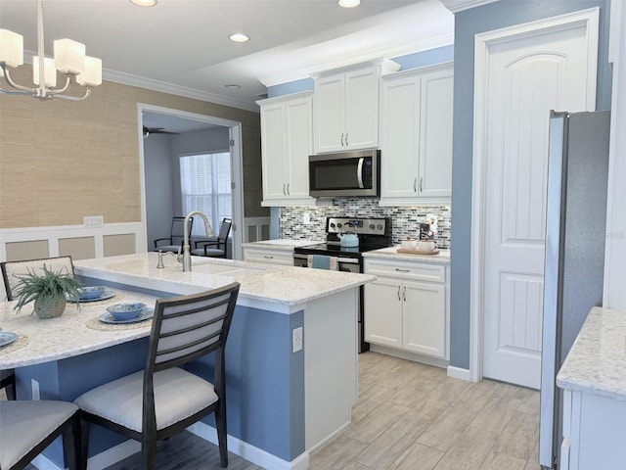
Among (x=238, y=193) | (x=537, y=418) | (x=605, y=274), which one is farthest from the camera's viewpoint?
(x=238, y=193)

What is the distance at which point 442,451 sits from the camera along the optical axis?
7.52 ft

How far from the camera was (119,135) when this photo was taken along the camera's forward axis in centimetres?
470

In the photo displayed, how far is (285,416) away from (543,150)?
7.60 ft

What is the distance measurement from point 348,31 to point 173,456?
10.8 ft

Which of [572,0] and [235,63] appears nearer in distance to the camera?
[572,0]

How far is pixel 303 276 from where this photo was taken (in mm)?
2465

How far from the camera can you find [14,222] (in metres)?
3.90

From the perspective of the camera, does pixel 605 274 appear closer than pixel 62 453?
Yes

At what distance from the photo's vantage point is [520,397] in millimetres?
2912

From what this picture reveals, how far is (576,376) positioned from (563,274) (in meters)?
0.92

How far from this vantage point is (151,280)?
2541 mm

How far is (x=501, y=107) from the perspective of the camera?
2.97 meters

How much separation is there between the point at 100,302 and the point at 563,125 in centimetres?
251

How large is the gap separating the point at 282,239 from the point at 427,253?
7.10 ft

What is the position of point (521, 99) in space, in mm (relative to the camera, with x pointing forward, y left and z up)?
(2898, -1400, 909)

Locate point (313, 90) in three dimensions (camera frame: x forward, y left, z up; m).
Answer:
(4.40, 0.00, 1.47)

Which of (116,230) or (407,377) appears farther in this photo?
(116,230)

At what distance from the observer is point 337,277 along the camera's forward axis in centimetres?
243

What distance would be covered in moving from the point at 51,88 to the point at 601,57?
132 inches

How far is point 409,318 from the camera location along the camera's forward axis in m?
3.50

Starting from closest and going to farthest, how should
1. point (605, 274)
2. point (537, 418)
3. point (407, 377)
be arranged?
point (605, 274)
point (537, 418)
point (407, 377)

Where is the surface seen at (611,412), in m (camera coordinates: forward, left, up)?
(1.03, -0.71, -0.42)
